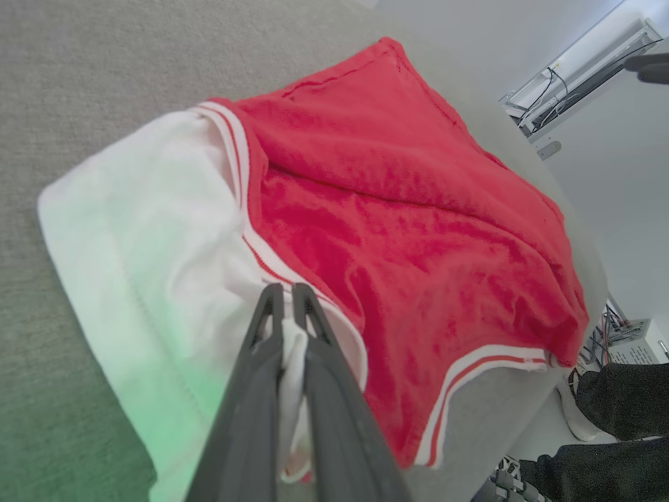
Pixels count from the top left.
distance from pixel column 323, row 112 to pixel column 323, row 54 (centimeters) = 10
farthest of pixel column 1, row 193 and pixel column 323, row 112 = pixel column 323, row 112
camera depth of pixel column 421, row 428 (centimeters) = 16
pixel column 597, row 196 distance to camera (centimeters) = 129
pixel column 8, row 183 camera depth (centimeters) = 10
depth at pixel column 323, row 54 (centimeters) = 25
